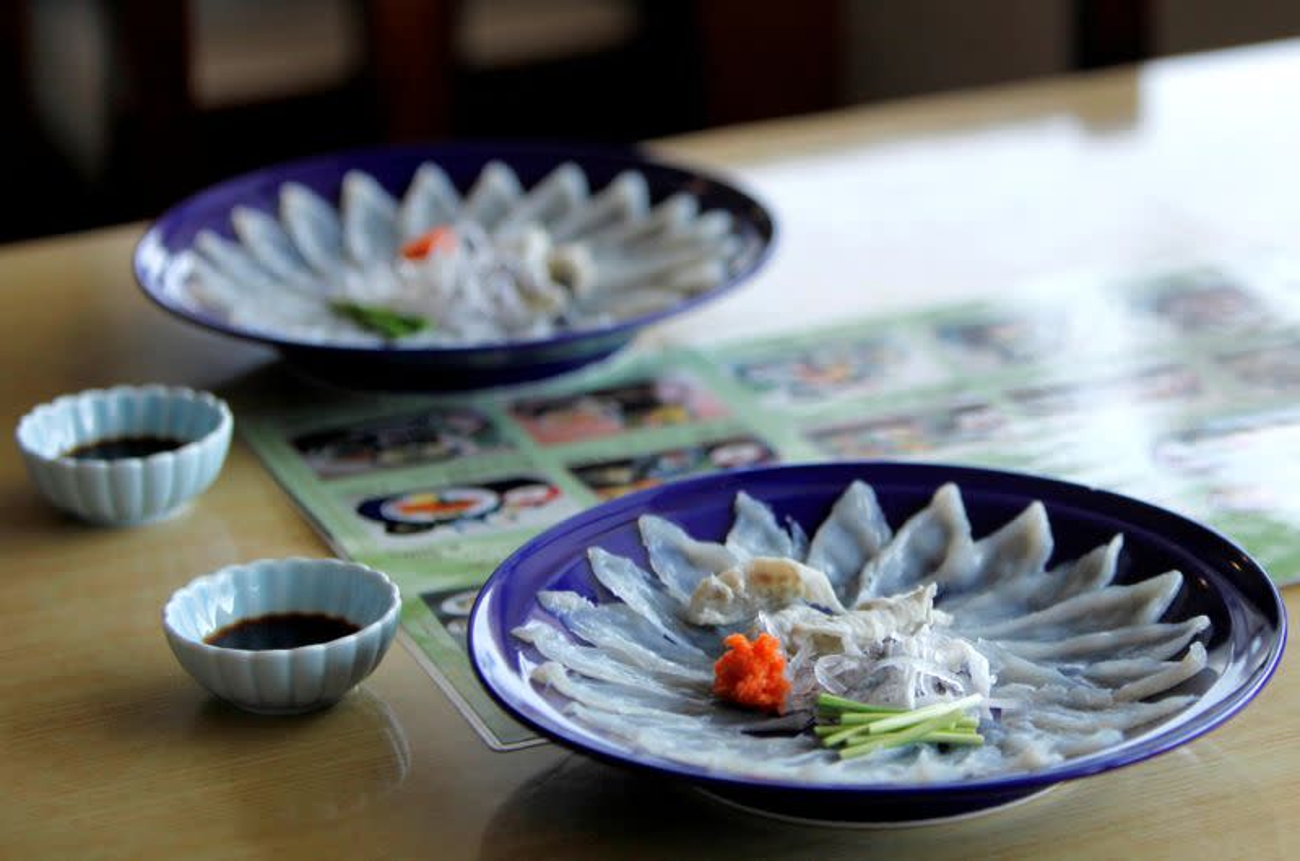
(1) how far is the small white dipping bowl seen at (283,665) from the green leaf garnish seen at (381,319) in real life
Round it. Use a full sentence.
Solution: The small white dipping bowl seen at (283,665) lies at a distance from the green leaf garnish seen at (381,319) of about 34 centimeters.
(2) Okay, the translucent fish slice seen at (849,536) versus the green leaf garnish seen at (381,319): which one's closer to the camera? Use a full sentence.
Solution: In the depth comparison of the translucent fish slice seen at (849,536) and the green leaf garnish seen at (381,319), the closer one is the translucent fish slice.
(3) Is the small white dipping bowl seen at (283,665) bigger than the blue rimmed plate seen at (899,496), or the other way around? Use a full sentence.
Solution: Physically, out of the blue rimmed plate seen at (899,496) and the small white dipping bowl seen at (283,665), the larger is the blue rimmed plate.
